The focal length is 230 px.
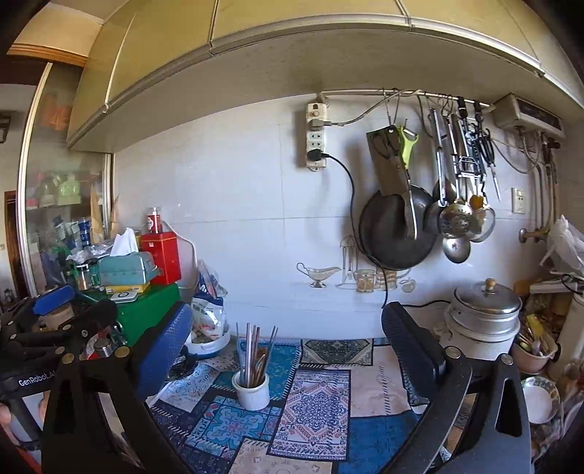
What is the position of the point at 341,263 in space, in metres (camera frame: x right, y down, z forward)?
(0.167, 0.066, 0.654)

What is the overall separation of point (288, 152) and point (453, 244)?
550 mm

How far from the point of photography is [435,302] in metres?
0.588

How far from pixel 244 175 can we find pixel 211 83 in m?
0.311

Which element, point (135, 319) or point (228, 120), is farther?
point (228, 120)

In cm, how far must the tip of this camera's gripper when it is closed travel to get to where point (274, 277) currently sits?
59.5

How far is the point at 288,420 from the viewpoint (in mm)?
430

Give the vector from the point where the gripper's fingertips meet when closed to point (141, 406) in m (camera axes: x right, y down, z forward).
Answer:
(-0.045, 0.014, -0.085)

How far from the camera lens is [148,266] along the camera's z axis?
2.167 ft

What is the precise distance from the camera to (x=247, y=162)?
678mm

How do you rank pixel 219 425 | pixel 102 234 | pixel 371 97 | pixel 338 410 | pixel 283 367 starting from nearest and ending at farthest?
pixel 219 425
pixel 338 410
pixel 371 97
pixel 283 367
pixel 102 234

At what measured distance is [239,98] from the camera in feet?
1.934

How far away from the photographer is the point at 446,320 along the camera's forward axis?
476 mm

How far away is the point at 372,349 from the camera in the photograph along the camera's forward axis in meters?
0.652

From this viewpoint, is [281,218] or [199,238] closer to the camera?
[281,218]

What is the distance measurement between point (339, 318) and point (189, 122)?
34.66 inches

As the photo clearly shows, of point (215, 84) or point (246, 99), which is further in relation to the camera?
point (246, 99)

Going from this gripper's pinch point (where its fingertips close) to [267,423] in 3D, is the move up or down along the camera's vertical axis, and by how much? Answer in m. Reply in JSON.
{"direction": "down", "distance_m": 0.414}

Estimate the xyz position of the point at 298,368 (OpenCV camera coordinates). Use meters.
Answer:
(0.042, 0.411, 0.641)

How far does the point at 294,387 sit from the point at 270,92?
2.865 feet

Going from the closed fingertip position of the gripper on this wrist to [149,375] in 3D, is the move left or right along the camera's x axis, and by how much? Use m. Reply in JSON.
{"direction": "left", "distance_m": 0.053}

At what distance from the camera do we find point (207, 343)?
0.626 metres

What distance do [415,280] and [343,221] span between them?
29.3cm

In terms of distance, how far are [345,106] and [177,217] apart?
27.35 inches

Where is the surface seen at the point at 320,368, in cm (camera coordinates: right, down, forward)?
(11.2, 40.8, 63.7)

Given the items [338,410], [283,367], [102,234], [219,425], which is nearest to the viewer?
[219,425]

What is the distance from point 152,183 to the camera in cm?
79.5
